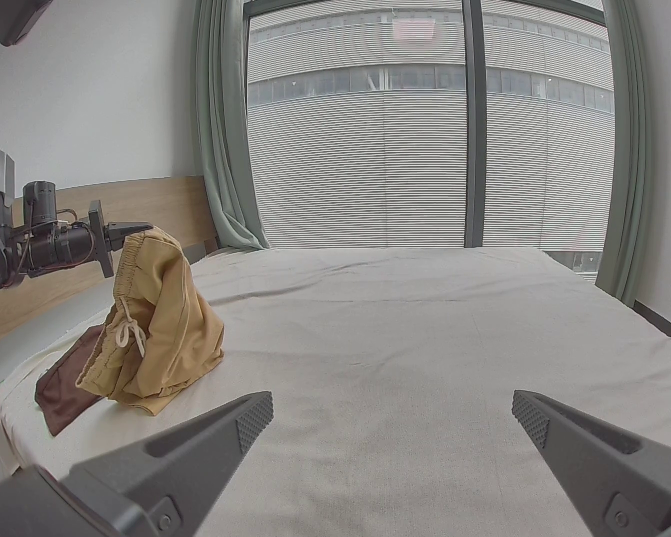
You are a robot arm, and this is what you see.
How far would I have to move to get from pixel (612, 242) to pixel (509, 128) in a straight line in cm? 94.9 centimeters.
What distance separates pixel (388, 188) from the camera in cm? 143.3 centimeters.
depth of pixel (180, 364)
I need it in cm. 48.8 centimeters.
How far is it from pixel (287, 227) over to pixel (180, 364) in cm? 120.4 centimeters.
Does the gap between the lens and pixel (287, 227) exceed 79 centimeters? Yes or no? Yes.
What's the camera depth reading for pixel (311, 258) in cm? 133.1 centimeters.
From the camera, how far is pixel (612, 242) in cm? 97.5 centimeters.
Give an estimate of the distance between pixel (311, 258) and pixel (388, 188). I need it in cm. 59.6 centimeters.
